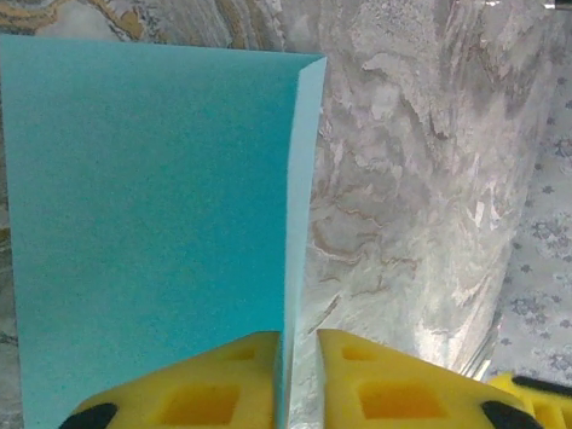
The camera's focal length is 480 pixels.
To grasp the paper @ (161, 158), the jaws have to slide left.
